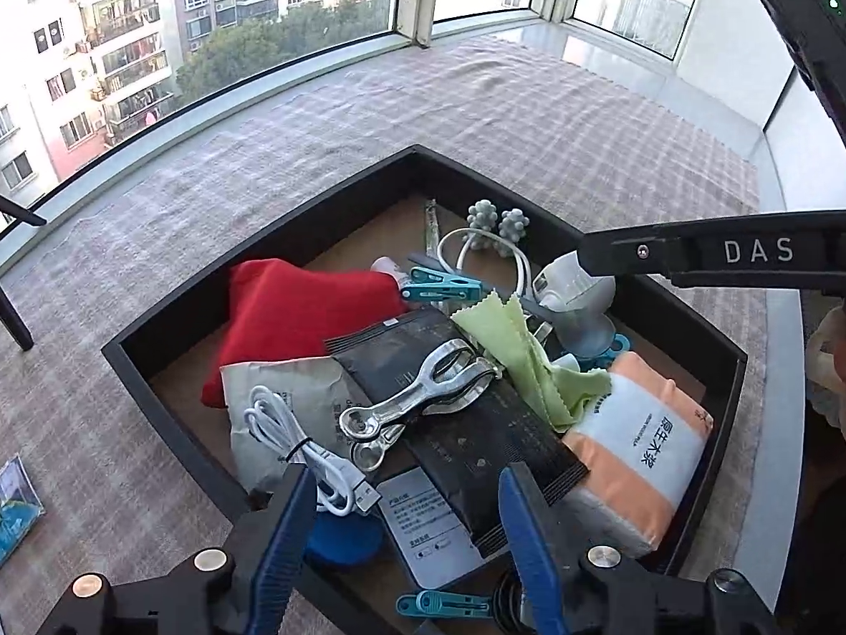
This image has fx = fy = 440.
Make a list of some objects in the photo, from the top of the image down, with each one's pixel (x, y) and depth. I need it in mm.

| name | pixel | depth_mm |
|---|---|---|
| blue clothespin | [427, 284] | 292 |
| silver metal clip | [453, 368] | 224 |
| green cloth | [560, 395] | 239 |
| white coiled cable | [268, 418] | 224 |
| orange tissue pack | [641, 444] | 225 |
| black plastic pouch | [464, 454] | 206 |
| blue clothespin | [425, 603] | 188 |

